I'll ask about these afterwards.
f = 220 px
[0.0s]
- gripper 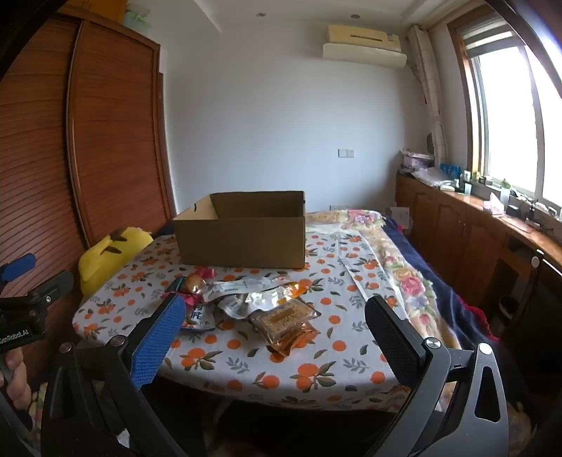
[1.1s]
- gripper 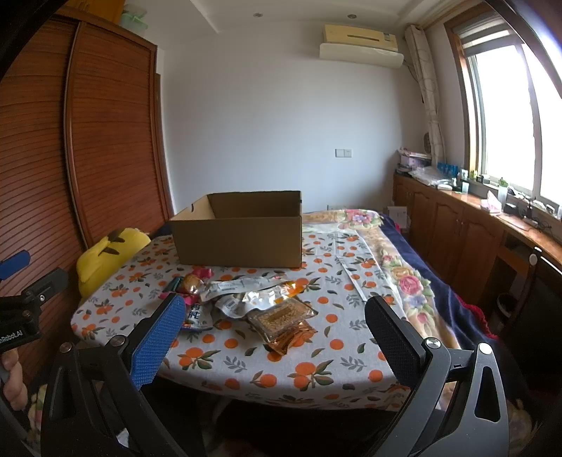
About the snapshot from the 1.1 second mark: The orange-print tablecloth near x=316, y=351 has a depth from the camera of 0.3 m.
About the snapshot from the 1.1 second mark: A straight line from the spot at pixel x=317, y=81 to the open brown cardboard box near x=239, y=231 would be 2.1 m long.
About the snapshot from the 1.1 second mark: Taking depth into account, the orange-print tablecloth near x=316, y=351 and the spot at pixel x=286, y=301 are 0.1 m apart.
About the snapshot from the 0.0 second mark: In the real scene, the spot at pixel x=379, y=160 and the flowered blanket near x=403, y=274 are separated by 1.6 m, point to point.
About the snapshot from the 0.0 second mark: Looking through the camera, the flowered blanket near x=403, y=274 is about 0.8 m away.
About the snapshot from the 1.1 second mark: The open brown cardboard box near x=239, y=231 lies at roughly 0.5 m from the camera.
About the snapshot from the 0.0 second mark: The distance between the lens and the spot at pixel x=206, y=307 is 0.3 m.
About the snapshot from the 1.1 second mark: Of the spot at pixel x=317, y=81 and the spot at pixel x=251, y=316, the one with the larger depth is the spot at pixel x=317, y=81.
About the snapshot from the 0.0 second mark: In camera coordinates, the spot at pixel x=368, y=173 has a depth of 2.1 m.
